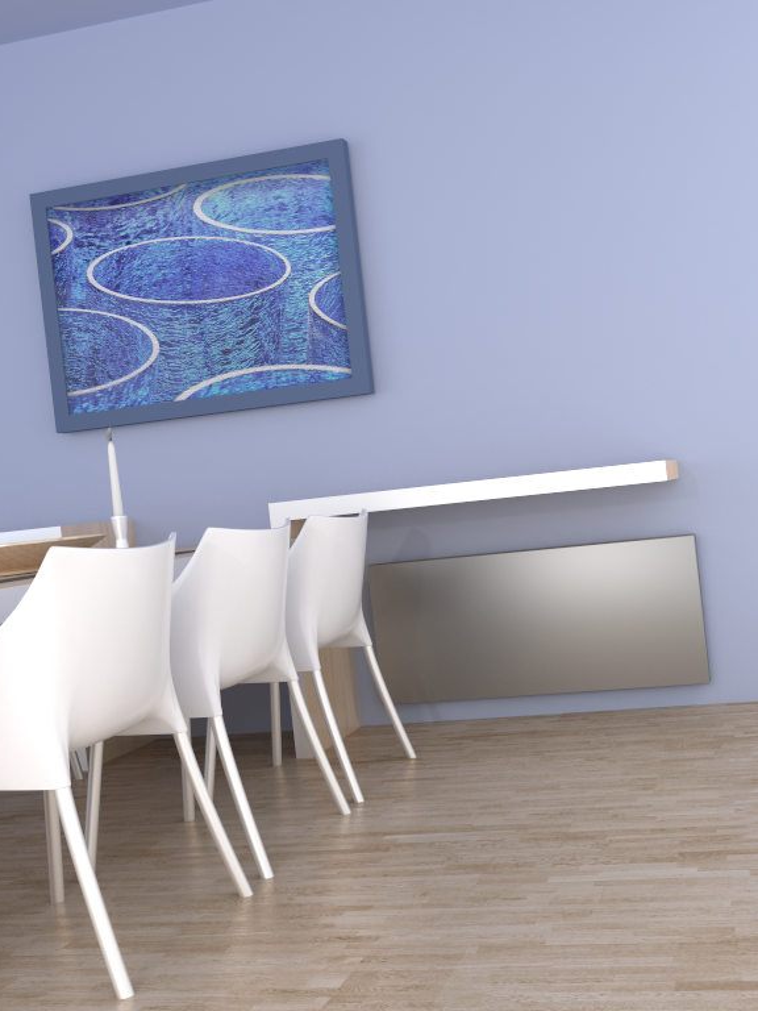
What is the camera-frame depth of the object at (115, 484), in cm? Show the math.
Opposite edges: (110, 427), (121, 548)
True size across the view ≈ 30.3 cm
Apparent size = √((121 − 110)² + (548 − 427)²) = 121 px
Focal length ≈ 1170 px
Depth = focal length × true size / apparent size = 1170 × 30.3 / 121 = 293.0 cm
